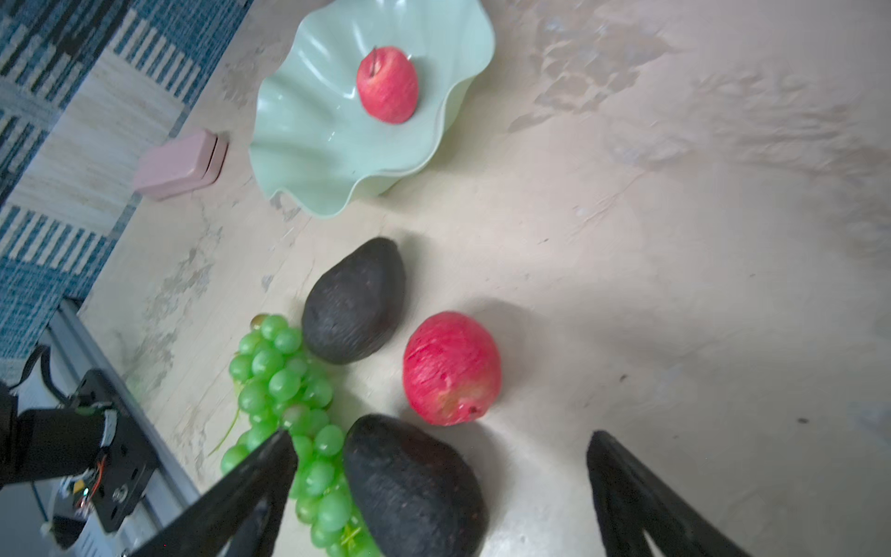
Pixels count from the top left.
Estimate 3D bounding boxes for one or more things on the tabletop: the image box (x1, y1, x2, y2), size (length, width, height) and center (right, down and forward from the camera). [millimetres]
- dark avocado: [302, 237, 406, 364]; [82, 48, 57]; [-51, 18, 221] mm

